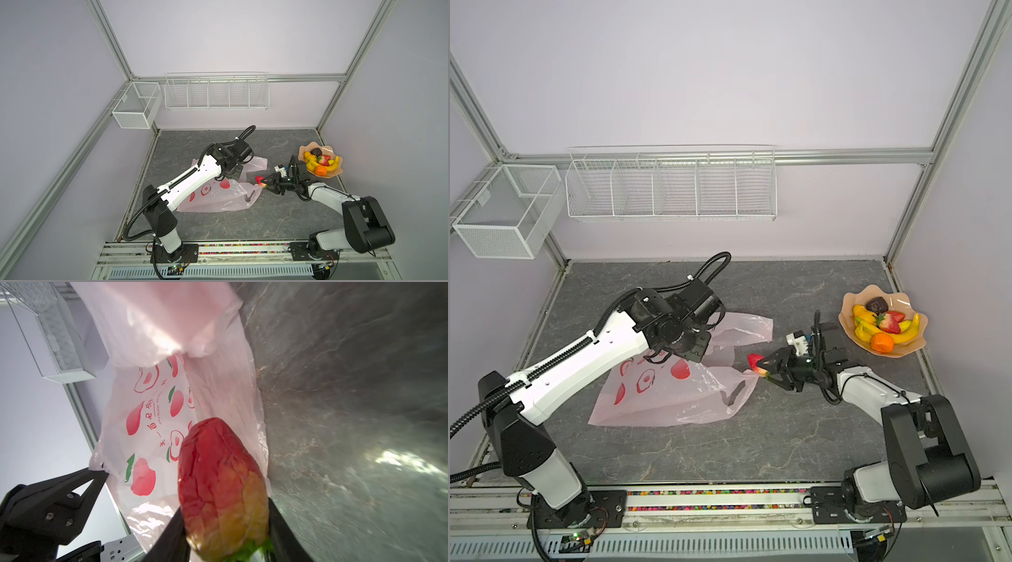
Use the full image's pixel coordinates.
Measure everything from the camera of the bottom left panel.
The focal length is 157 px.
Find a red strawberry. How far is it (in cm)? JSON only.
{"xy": [218, 487], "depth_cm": 7.2}
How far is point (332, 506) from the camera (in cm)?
14.3
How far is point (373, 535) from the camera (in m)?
0.118
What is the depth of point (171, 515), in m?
0.185
